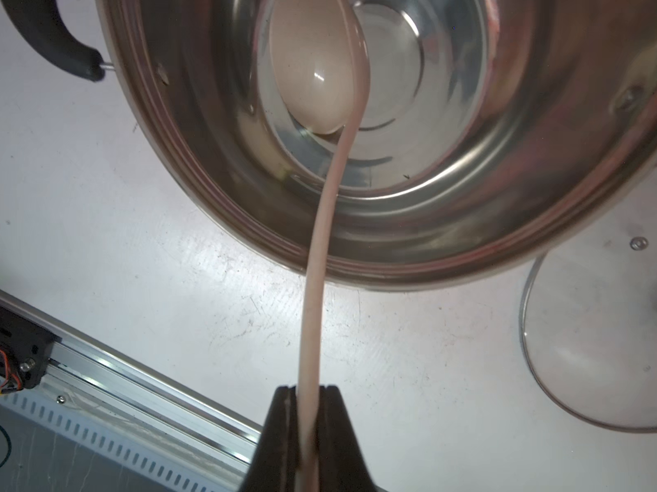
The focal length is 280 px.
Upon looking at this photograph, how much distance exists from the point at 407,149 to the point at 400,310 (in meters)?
0.14

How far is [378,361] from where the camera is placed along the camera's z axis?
0.28 meters

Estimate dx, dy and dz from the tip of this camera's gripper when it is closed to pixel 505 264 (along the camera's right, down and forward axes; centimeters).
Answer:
(8.8, -4.2, 4.0)

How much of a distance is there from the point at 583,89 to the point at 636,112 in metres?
0.03

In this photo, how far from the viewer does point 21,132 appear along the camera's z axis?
240mm

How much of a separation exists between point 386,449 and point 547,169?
0.30m

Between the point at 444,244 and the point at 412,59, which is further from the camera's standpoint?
the point at 412,59

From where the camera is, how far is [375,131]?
0.23m

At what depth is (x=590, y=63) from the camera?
0.498ft

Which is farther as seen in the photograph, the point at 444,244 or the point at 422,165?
the point at 422,165

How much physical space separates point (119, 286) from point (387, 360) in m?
0.28

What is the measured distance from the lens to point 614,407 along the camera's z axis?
289 mm

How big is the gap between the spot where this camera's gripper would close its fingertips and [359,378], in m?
0.21

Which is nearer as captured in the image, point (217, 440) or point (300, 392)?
point (300, 392)

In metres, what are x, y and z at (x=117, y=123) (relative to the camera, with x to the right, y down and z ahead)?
(-0.189, -0.102, 0.238)

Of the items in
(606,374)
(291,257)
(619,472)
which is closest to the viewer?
(291,257)

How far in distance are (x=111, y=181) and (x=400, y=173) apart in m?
0.26

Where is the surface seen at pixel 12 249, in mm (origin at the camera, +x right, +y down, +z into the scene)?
(-322, 3, 265)

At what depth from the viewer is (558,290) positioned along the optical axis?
263mm

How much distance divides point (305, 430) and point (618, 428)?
38.9 centimetres

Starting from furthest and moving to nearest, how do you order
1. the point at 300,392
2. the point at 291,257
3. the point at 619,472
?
1. the point at 619,472
2. the point at 291,257
3. the point at 300,392

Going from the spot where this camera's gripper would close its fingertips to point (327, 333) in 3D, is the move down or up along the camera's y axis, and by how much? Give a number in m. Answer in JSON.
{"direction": "down", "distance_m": 0.032}

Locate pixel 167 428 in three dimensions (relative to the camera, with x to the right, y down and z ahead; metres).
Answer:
(-0.184, 0.195, 0.307)

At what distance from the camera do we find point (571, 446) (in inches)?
11.84

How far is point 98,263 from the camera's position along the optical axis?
0.876 feet

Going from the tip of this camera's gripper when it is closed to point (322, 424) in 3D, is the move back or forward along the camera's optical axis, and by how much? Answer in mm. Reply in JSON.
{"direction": "back", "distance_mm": 19}

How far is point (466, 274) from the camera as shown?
13.8 cm
